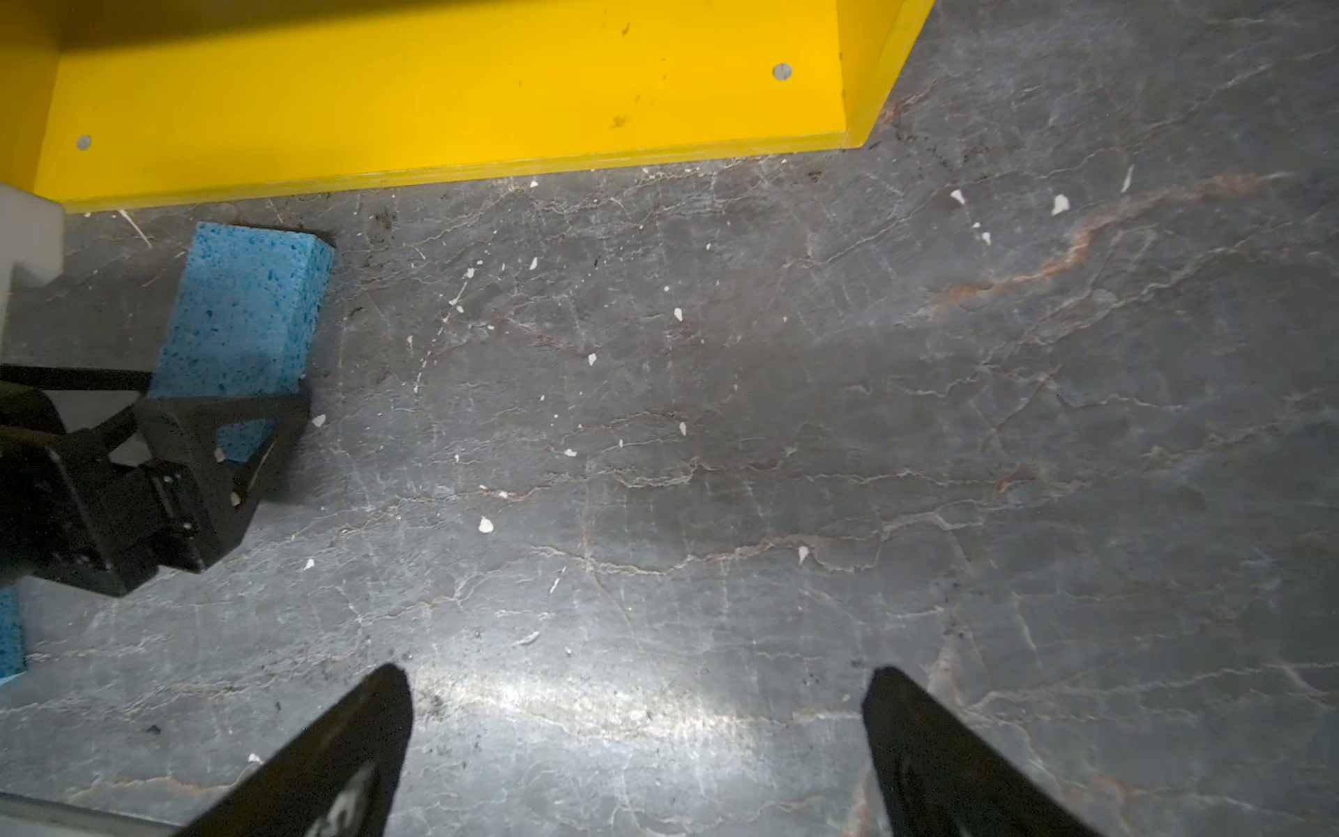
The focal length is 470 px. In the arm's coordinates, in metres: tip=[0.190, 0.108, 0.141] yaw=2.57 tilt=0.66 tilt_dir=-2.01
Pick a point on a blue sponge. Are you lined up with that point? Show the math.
Blue sponge: pixel (253, 277)
Spot straight below the gripper: (676, 587)
Gap right in the picture ≈ -0.229 m
Gap up in the picture ≈ 0.150 m
Picture right, in the arm's axes = (cos(yaw), sin(yaw)) = (cos(2.57), sin(2.57)) = (-0.841, 0.541)
Picture up, in the arm's axes = (-sin(yaw), cos(yaw)) = (-0.541, -0.841)
Move = gap right · picture right + gap up · picture up = -0.229 · (-0.841, 0.541) + 0.150 · (-0.541, -0.841) = (0.111, -0.250) m
Target = tip + move = (0.190, 0.108) + (0.111, -0.250) = (0.301, -0.142) m
Length of the move = √(0.111² + (-0.250)²) = 0.274 m
Lined up (within 0.02 m)? 0.274 ≥ 0.02, so no
